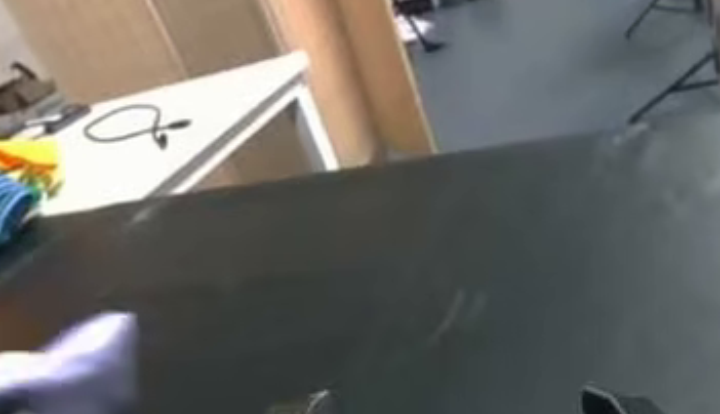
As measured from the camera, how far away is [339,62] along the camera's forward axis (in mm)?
2464

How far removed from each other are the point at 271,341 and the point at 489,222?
7.36 inches

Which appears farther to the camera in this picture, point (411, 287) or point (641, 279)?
point (411, 287)

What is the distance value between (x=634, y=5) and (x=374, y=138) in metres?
1.829

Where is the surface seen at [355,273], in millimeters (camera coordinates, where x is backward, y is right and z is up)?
(-528, -2, -53)

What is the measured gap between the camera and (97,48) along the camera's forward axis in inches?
97.28

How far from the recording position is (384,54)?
230.7cm

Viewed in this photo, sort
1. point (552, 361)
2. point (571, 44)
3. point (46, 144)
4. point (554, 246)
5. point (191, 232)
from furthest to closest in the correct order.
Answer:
point (571, 44)
point (46, 144)
point (191, 232)
point (554, 246)
point (552, 361)

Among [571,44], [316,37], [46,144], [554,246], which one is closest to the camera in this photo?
[554,246]

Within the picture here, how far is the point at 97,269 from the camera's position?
0.734 m

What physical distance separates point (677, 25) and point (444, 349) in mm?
3146

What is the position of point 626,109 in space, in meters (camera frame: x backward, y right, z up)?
(-2.479, 1.008, 0.367)

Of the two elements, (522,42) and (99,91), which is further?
(522,42)

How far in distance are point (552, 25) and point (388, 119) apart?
1660 mm

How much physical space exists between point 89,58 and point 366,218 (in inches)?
85.85

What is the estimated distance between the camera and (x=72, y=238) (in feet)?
2.783

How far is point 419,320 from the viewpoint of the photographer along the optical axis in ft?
1.457

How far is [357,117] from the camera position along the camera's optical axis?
8.362 ft

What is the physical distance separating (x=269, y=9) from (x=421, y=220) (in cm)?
166.6

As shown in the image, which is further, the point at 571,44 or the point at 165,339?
the point at 571,44

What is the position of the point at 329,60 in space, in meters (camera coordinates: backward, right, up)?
(-2.400, -0.099, 0.505)

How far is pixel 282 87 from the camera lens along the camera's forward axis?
1288mm

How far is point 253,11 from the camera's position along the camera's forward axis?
209.9cm
